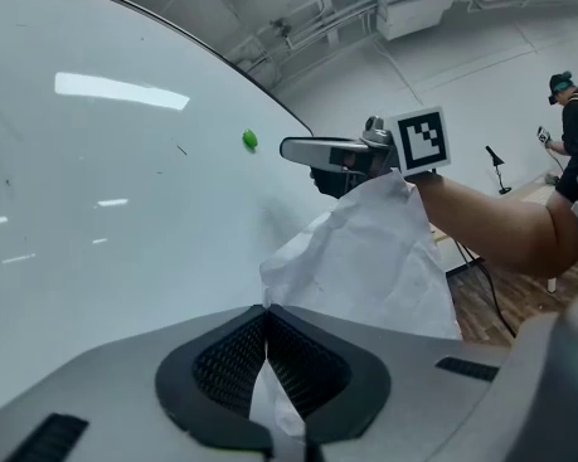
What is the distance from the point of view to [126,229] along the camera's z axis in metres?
0.088

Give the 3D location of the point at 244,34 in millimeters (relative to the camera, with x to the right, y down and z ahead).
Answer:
(-339, -1778, 1176)

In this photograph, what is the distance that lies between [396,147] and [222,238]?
0.194 metres

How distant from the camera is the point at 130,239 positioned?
0.290 ft

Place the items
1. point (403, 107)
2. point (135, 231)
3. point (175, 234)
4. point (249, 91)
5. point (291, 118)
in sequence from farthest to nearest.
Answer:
point (403, 107) → point (291, 118) → point (249, 91) → point (175, 234) → point (135, 231)

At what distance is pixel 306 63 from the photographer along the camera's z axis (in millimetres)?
1886

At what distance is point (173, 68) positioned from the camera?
15.7 centimetres

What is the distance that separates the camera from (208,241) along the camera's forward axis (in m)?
0.142

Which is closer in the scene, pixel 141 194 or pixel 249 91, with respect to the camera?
pixel 141 194

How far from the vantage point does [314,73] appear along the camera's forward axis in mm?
1977

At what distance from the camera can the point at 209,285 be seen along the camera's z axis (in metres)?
0.130

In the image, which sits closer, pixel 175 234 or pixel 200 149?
pixel 175 234

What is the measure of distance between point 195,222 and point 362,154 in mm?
187

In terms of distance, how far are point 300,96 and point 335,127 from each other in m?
0.632

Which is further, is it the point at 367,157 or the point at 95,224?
the point at 367,157

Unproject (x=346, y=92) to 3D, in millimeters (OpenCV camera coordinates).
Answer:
(751, -1647, 1944)

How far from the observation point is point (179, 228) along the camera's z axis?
4.79 inches

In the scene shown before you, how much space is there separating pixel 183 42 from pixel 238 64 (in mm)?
1934

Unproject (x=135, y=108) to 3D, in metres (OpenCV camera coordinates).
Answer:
(-0.124, -0.099, 0.106)

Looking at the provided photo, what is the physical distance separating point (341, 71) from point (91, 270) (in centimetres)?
281.0

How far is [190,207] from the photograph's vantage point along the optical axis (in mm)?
136

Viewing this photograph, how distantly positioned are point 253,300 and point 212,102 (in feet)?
0.817

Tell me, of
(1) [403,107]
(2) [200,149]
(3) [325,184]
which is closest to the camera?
(2) [200,149]
